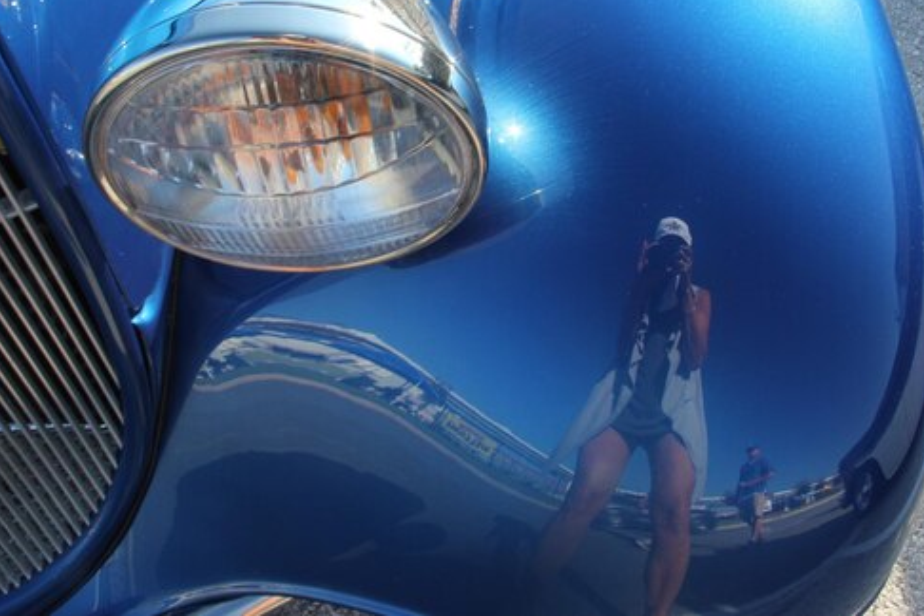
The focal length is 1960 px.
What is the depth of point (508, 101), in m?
1.21
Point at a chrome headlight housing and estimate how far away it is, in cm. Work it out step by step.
Position in the image: (289, 111)
Endpoints: (96, 99), (483, 126)
Span in the image = √((483 − 96)² + (126 − 99)²) = 388 px
True span ≈ 21.5 cm
Distance = focal length × true span / span in the image = 1960 × 21.5 / 388 = 108.6 cm
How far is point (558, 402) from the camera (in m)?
1.15
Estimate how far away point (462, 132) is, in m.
1.08
